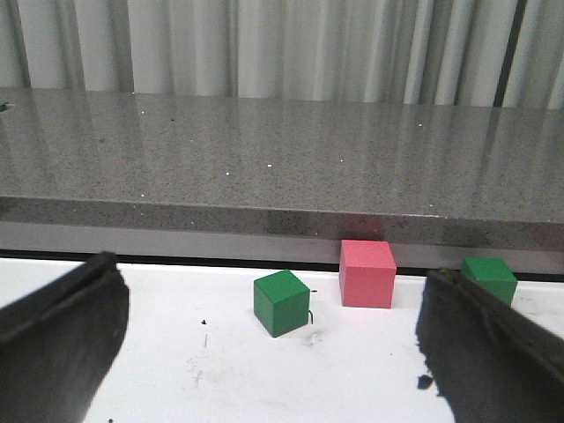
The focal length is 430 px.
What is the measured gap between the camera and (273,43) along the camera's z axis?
1.06 metres

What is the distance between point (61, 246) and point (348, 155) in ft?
1.53

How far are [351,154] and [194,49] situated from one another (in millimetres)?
541

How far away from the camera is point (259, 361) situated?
45.4 cm

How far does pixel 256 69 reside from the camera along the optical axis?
1.06 meters

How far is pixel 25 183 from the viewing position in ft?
2.01

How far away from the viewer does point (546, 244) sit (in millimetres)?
565

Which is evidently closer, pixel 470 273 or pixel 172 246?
pixel 470 273

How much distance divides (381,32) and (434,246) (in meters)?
0.62

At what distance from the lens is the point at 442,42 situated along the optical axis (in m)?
1.05

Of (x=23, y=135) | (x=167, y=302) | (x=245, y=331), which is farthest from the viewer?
(x=23, y=135)

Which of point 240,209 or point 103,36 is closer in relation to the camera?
point 240,209

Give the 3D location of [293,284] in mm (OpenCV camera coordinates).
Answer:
(12, 105, 491)

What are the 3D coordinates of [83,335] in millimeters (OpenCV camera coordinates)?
(-38, 28, 84)

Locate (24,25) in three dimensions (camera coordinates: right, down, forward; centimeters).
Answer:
(-64.1, -41.4, 108.0)

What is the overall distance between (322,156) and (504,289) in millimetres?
345

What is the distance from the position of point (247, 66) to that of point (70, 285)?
3.406 ft

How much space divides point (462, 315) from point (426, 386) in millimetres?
390

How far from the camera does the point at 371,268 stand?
0.51 meters

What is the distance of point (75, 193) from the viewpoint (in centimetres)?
58.8

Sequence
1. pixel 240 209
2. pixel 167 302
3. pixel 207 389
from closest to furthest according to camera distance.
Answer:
pixel 207 389
pixel 167 302
pixel 240 209

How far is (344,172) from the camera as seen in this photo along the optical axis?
67.9 centimetres

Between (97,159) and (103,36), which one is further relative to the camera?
(103,36)
